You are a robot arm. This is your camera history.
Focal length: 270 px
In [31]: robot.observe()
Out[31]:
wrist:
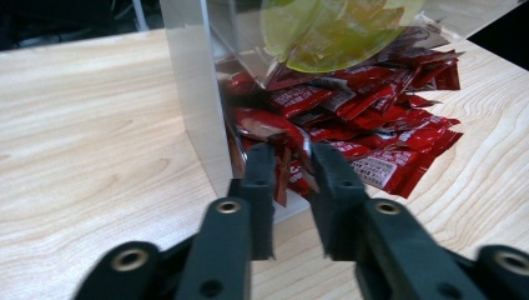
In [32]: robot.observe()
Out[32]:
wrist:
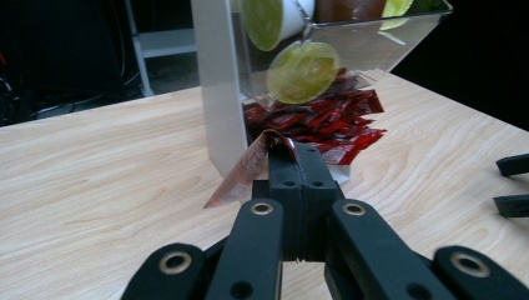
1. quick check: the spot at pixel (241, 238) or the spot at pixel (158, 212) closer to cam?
the spot at pixel (241, 238)
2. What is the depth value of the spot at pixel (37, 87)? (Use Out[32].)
1520 mm
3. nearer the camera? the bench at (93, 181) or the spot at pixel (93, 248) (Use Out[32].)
the spot at pixel (93, 248)
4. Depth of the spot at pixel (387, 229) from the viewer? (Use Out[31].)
63 mm
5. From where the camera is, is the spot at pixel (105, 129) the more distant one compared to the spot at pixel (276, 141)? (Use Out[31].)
yep
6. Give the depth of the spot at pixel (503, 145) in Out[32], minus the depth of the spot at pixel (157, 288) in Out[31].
357 mm
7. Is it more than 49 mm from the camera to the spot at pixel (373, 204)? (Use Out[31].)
yep
